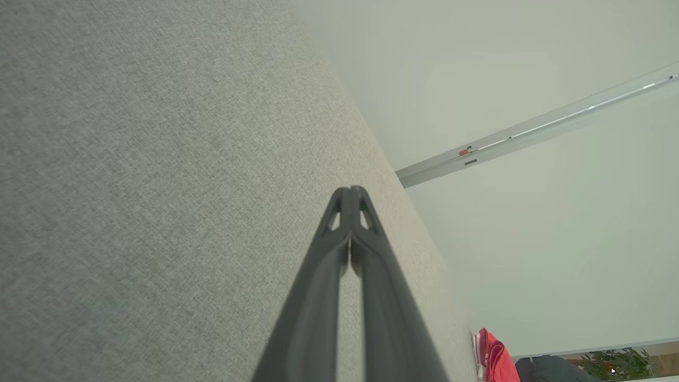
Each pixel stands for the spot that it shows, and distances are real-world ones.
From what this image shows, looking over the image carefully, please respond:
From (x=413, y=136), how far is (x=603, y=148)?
49.4cm

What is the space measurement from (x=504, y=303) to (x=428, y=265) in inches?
34.39

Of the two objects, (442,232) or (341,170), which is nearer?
(341,170)

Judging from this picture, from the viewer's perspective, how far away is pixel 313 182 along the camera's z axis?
264mm

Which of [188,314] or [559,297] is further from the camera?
[559,297]

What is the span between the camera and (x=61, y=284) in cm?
11.2

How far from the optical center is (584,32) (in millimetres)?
554

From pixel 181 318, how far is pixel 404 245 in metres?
0.31

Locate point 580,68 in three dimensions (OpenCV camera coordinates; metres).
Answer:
(0.564, -0.285, 0.597)

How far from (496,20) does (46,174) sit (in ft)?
2.54

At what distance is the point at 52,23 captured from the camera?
12.8cm

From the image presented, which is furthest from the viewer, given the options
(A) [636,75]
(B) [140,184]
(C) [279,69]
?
(A) [636,75]

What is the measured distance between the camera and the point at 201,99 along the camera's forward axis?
0.19m

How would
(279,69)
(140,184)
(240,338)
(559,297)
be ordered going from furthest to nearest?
(559,297) > (279,69) > (240,338) > (140,184)

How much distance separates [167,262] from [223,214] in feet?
0.14

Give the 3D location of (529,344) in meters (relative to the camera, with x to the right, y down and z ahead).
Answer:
(0.858, 0.696, 1.207)

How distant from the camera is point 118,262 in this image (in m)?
0.13

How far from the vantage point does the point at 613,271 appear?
88.3 cm

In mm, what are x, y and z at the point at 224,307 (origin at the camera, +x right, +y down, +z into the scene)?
(-69, 70, 164)

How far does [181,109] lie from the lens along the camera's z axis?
174mm

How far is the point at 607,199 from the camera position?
0.76 metres

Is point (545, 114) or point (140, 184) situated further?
point (545, 114)

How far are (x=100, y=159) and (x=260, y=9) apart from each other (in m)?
0.25
